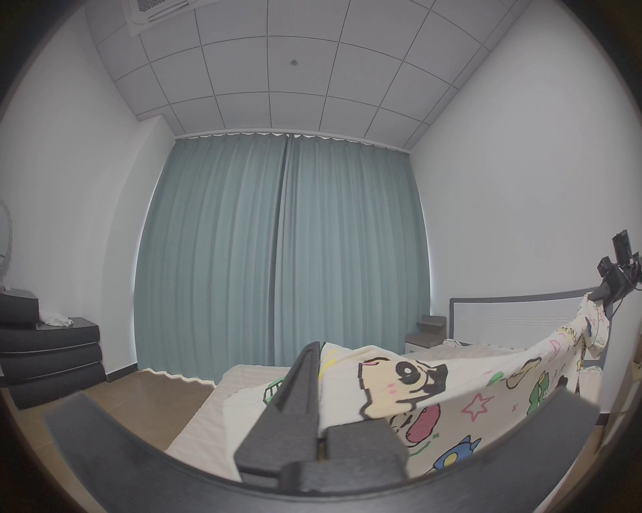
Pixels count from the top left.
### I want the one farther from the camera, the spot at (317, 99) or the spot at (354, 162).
spot at (354, 162)

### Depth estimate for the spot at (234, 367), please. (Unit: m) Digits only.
1.03

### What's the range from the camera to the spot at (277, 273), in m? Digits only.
1.53

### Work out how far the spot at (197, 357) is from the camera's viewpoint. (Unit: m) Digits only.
1.30

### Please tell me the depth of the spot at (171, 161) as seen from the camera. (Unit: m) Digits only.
1.61

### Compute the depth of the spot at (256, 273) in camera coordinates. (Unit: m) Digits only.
1.52

